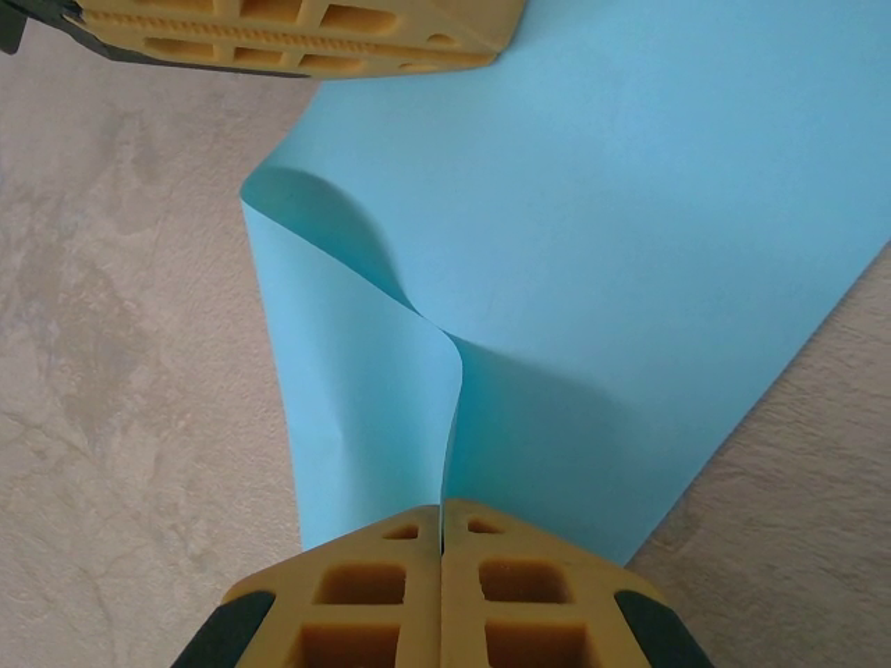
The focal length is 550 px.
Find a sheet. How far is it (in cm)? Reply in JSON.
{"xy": [627, 237], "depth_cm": 8.3}
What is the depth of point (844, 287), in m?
0.071
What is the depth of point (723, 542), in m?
0.076
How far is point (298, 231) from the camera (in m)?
0.114
